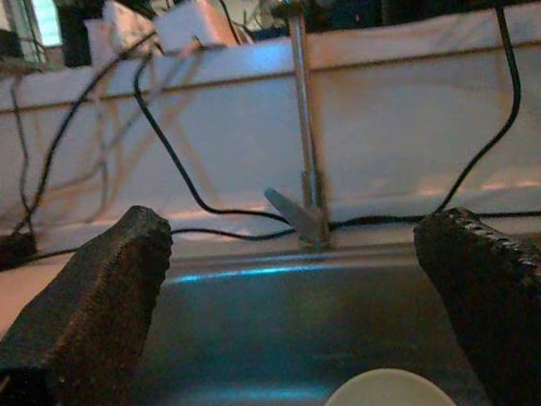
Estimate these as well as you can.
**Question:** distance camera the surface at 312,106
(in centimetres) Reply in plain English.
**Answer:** The depth of the surface at 312,106 is 44.7 cm.

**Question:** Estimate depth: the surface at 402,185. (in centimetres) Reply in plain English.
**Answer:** From where the picture was taken, the surface at 402,185 is about 47.3 cm away.

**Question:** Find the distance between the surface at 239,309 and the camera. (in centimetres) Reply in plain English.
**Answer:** In camera coordinates, the surface at 239,309 has a depth of 42.8 cm.

